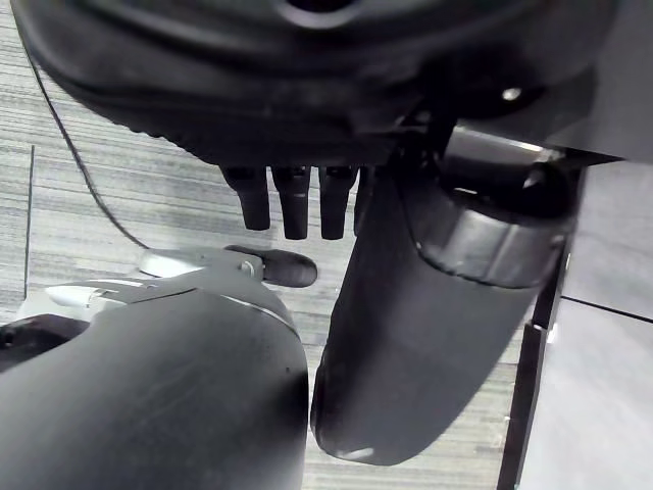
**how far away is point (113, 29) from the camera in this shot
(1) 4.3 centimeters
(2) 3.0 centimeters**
1

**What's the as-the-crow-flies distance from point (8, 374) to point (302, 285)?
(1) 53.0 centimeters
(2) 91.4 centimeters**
1

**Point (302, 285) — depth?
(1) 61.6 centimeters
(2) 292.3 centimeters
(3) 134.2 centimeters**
1

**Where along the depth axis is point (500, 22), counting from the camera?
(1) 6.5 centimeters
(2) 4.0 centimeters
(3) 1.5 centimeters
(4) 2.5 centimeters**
2

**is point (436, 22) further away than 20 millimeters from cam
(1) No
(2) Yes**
2

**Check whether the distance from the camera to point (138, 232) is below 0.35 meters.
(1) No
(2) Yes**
1

